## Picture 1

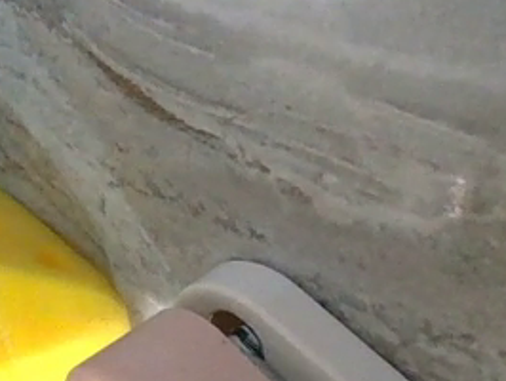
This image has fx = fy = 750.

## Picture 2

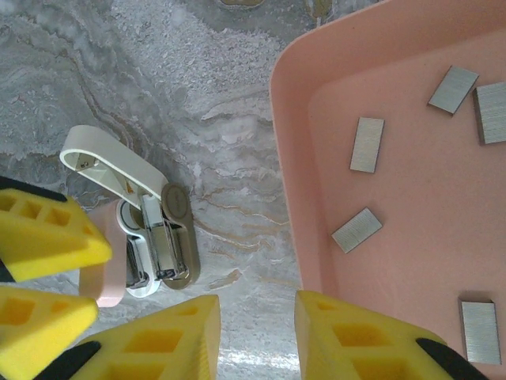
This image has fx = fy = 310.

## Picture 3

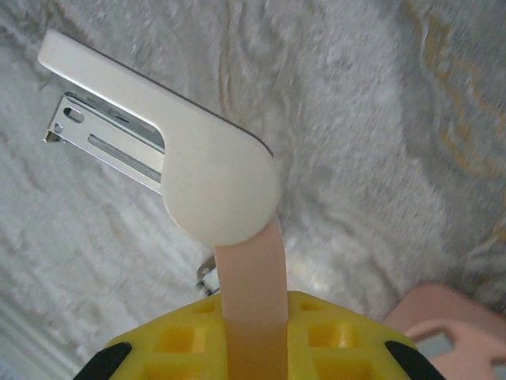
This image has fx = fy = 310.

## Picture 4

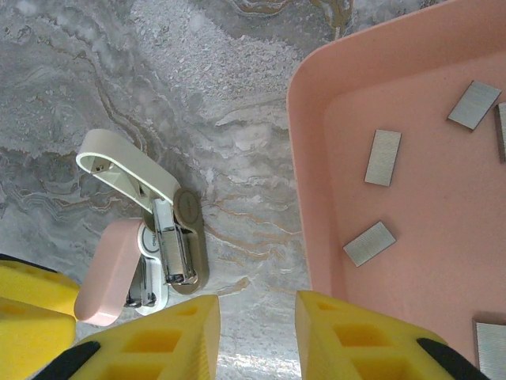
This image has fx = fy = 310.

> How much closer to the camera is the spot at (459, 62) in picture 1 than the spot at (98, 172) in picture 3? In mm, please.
176 millimeters
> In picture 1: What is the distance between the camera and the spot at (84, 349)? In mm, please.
approx. 131 millimeters
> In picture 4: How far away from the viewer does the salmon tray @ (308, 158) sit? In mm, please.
approx. 139 millimeters
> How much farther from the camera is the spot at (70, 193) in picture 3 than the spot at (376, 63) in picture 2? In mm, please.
113 millimeters
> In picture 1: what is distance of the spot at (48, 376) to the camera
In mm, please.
approx. 134 millimeters
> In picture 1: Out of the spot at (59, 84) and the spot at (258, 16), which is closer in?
the spot at (258, 16)
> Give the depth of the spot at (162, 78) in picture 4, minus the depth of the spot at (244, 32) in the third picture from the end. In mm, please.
30 millimeters
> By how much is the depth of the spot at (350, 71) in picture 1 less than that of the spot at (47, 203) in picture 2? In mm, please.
76 millimeters
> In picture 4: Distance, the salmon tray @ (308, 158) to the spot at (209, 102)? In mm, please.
approx. 94 millimeters
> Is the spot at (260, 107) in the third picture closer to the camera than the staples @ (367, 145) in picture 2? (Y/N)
N
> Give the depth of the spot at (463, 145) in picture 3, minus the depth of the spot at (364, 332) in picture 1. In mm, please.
60 millimeters
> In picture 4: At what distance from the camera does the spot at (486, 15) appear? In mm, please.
approx. 115 millimeters
